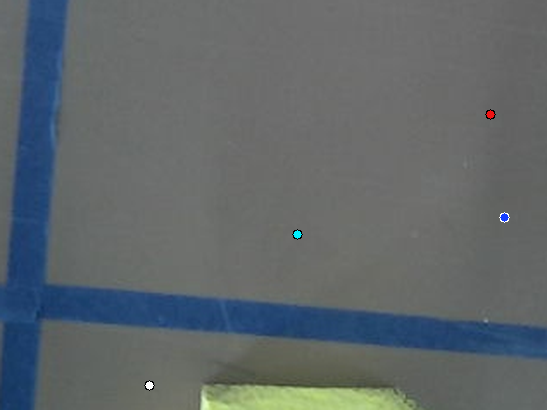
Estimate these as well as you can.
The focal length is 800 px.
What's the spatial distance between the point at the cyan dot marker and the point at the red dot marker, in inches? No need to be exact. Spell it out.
Three inches

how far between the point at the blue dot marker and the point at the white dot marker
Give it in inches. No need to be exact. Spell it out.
Five inches

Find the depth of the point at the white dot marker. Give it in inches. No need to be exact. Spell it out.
Nine inches

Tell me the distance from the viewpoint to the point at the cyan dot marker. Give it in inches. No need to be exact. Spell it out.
Nine inches

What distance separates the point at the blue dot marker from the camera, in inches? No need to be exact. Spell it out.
Nine inches

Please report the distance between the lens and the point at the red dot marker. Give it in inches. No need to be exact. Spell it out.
Nine inches

